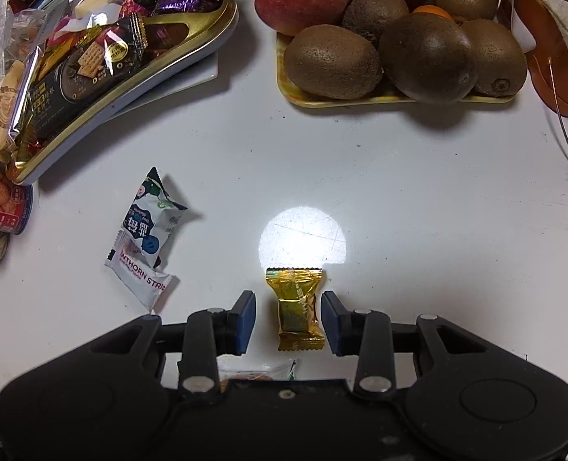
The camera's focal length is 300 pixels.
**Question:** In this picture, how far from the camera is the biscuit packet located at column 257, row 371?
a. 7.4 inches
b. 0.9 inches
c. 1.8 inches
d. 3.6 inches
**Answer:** a.

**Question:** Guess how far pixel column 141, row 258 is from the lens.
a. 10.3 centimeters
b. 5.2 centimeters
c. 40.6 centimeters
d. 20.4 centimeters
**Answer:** d.

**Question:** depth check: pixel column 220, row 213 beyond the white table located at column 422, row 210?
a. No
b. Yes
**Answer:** b.

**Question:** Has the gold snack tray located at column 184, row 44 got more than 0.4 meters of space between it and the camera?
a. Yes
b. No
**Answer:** b.

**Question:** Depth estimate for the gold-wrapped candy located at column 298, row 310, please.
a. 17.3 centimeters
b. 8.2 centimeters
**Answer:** a.

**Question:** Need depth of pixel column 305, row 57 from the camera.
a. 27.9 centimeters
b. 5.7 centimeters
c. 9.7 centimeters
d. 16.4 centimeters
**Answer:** d.

